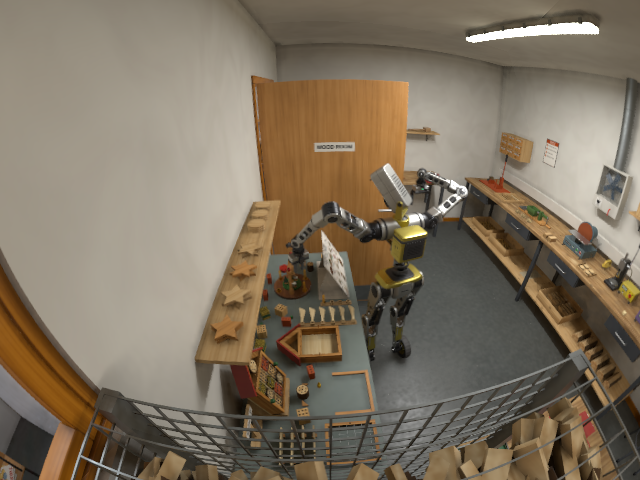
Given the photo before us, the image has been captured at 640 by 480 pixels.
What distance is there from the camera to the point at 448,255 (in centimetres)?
341.5

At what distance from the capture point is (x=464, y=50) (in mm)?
2482

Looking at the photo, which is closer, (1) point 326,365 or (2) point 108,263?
(2) point 108,263

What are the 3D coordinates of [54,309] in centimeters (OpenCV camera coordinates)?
(-39.2, 10.3, 26.9)

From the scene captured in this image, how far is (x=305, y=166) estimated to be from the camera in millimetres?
2064

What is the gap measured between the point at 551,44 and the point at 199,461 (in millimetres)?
3044

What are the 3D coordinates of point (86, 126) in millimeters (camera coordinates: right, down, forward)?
(-407, -198, 336)

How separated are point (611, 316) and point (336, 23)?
327.1cm

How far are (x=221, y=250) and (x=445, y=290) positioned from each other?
255.2 centimetres

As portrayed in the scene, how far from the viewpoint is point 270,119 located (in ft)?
6.14

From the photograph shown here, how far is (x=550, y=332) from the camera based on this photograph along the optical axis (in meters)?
2.10

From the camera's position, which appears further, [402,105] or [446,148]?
[446,148]

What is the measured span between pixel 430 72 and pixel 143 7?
3671mm

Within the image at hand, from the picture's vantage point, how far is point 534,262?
227.7 cm

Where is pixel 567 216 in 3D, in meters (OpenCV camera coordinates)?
(2.762, -0.262, 2.237)

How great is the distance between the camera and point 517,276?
2639mm

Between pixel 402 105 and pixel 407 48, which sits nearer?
pixel 402 105

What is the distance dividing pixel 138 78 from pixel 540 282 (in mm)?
3709

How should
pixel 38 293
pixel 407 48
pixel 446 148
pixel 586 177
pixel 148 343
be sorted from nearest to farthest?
pixel 38 293
pixel 148 343
pixel 586 177
pixel 407 48
pixel 446 148

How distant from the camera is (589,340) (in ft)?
5.32

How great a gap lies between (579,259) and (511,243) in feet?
4.84

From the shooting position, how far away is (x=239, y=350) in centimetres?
78.3

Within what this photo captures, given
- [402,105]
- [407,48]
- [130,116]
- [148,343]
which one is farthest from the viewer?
[407,48]
